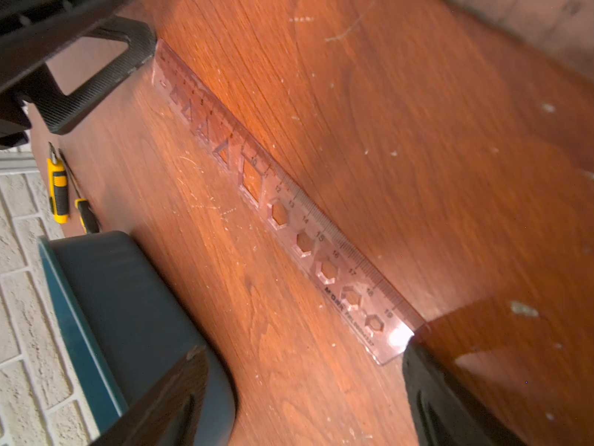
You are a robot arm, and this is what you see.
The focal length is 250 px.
Could you estimate how far the surface at (480, 378) is from the camera? In metres, please. Answer in a sentence.
As far as I can tell, the surface at (480, 378) is 0.079 meters from the camera.
Based on this photo, what's the distance between the surface at (164, 158) and the surface at (480, 378)? In metres, please. Answer in a sentence.
The real-world distance between the surface at (164, 158) and the surface at (480, 378) is approximately 0.214 meters.
The surface at (587, 29) or the surface at (164, 158): which one is farther away from the camera? Answer in a sentence.
Of the surface at (587, 29) and the surface at (164, 158), the camera is farther from the surface at (164, 158).
Is the surface at (50, 214) more remote from the camera than the surface at (61, 216)? (yes/no)
Yes
I need to know which of the surface at (441, 422) and the surface at (43, 337) is farther from the camera. Answer in a sentence.
Between the surface at (43, 337) and the surface at (441, 422), the one that lies farther from the camera is the surface at (43, 337).
